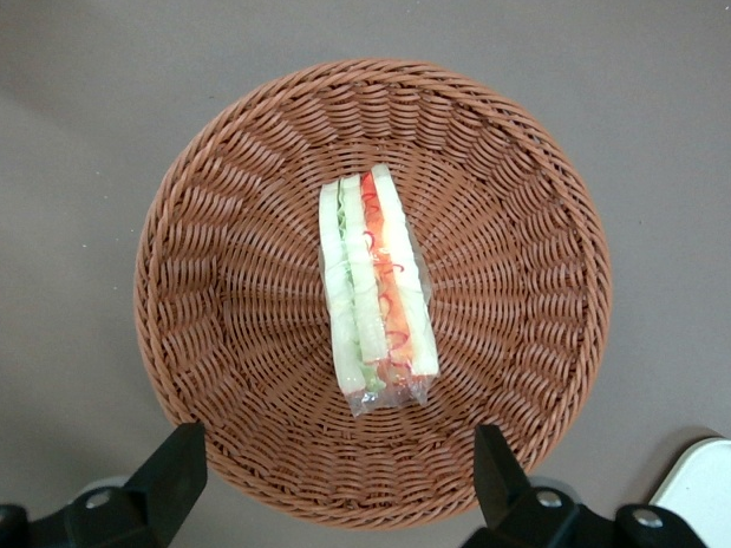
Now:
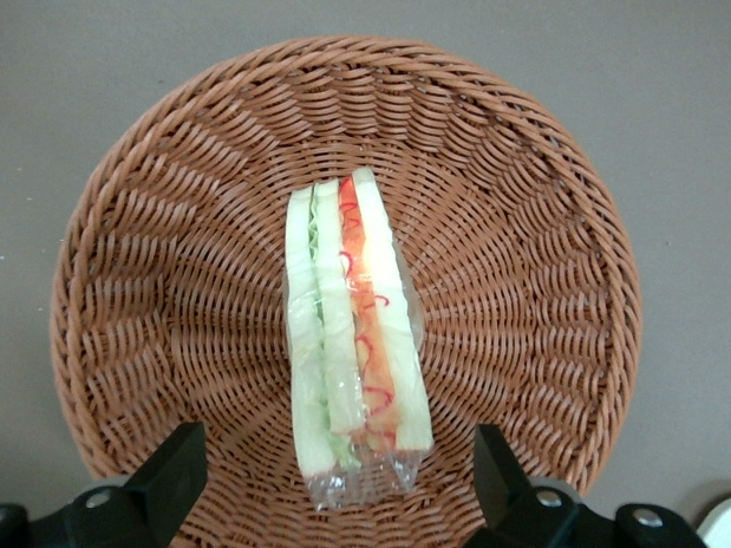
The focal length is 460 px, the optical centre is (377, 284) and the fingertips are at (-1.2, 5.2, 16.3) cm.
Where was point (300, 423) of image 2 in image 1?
[339, 356]
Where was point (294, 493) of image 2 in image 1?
[326, 438]
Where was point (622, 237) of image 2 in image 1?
[594, 216]
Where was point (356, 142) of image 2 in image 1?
[373, 143]
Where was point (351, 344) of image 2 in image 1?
[375, 300]
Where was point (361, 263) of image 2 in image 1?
[381, 240]
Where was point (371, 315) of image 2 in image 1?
[390, 278]
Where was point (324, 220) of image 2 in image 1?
[349, 207]
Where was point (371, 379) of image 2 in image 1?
[391, 325]
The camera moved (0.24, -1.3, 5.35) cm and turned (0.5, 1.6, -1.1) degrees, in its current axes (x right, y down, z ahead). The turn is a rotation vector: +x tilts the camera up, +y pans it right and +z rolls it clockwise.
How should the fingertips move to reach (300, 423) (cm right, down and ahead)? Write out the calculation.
Same point in image 1: (339, 356)
Lens distortion: small
Without the rotation = (339, 356) rotated by (-0.5, -1.6, 1.1) degrees = (325, 359)
Parallax in y = 359 - 423 = -64 px
Pixels from centre = 359 - 284 = 75 px
Depth = (focal length * move down - pixels from centre * move ahead) / parallax = (460 * (-1.3) - 75 * 5.35) / (-64) = (-598 - 401.25) / (-64) = -999.25 / (-64) = 15.6 cm
Right of the camera = (x - centre x) * depth / focal length = (300 - 377) * 15.6 / 460 = -2.6 cm
Down from the camera = (y - centre y) * depth / focal length = (423 - 284) * 15.6 / 460 = 4.7 cm
Offset = (right, down, depth) - fingertips = (-2.6, 4.7, 15.6) - (-1.2, 5.2, 16.3) = (-1.4, -0.5, -0.7) cm
Between the fingers? yes
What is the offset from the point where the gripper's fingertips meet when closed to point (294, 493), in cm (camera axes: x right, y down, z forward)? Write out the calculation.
Same point in image 1: (326, 438)
Lens distortion: small
Without the rotation = (326, 438) rotated by (-0.5, -1.6, 1.1) degrees = (310, 442)
Parallax in y = 442 - 493 = -51 px
Pixels from centre = 442 - 284 = 158 px
Depth = (focal length * move down - pixels from centre * move ahead) / parallax = (460 * (-1.3) - 158 * 5.35) / (-51) = (-598 - 845.3) / (-51) = -1443.3 / (-51) = 28.3 cm
Right of the camera = (x - centre x) * depth / focal length = (294 - 377) * 28.3 / 460 = -5.1 cm
Down from the camera = (y - centre y) * depth / focal length = (493 - 284) * 28.3 / 460 = 12.9 cm
Offset = (right, down, depth) - fingertips = (-5.1, 12.9, 28.3) - (-1.2, 5.2, 16.3) = (-3.9, 7.7, 12.0) cm
Between the fingers? no
